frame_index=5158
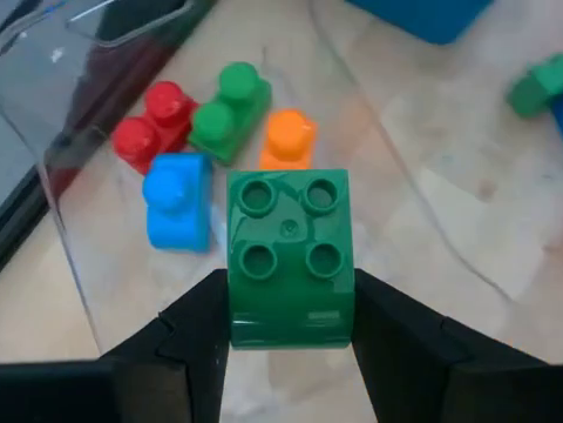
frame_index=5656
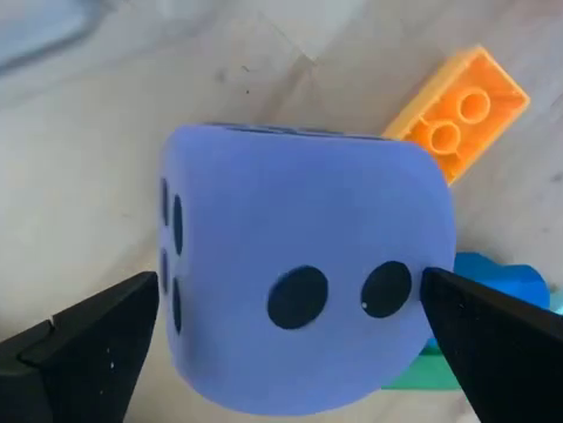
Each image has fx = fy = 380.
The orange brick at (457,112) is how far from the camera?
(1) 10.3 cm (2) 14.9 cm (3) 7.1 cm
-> (2)
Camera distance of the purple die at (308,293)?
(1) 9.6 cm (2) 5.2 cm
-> (1)
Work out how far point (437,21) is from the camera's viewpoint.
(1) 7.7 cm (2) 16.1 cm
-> (2)
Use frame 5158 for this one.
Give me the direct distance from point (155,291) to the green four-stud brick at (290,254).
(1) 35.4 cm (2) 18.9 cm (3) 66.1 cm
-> (2)
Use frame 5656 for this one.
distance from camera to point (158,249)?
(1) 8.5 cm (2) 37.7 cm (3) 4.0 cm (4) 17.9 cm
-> (4)
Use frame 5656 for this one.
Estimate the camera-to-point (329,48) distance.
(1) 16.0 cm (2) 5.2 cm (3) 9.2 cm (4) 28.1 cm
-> (1)
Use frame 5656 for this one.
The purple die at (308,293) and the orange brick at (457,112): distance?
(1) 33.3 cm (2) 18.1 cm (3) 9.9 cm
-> (3)
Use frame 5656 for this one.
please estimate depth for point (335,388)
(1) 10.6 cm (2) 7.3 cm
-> (1)
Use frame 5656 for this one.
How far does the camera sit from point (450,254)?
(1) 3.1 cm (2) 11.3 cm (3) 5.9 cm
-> (2)
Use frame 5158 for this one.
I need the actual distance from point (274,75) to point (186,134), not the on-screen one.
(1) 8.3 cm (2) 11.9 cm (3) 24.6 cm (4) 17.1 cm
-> (1)
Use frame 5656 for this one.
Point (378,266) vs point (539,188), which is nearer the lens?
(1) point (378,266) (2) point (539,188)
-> (1)
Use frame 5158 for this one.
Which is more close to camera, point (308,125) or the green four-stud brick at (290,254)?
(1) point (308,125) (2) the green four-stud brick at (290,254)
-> (2)
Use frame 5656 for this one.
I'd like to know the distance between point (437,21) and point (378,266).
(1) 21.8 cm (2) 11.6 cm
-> (2)
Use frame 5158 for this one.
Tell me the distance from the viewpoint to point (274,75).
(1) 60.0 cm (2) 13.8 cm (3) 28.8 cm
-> (3)
